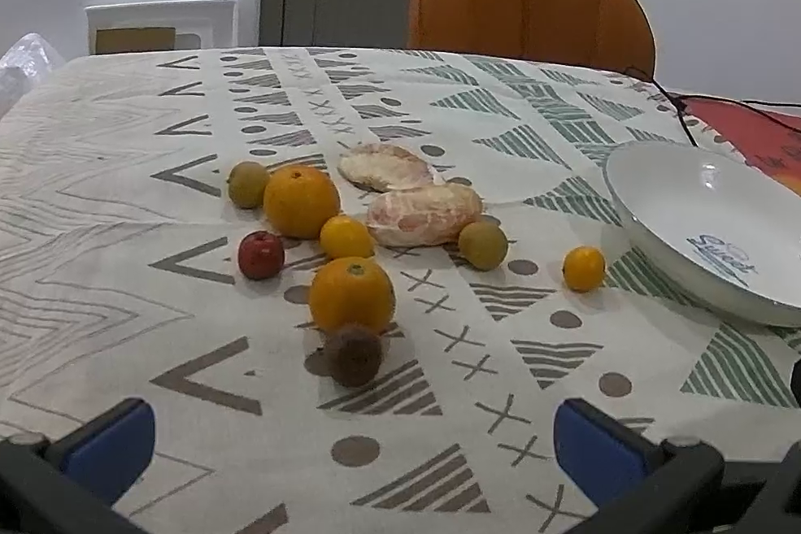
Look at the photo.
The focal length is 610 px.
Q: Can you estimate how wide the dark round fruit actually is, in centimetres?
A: 2.4
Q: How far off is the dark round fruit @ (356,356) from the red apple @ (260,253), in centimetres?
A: 8.2
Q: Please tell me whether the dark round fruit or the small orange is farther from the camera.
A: small orange
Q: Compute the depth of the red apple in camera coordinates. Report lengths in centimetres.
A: 29.1
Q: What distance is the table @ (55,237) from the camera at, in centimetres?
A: 30.5
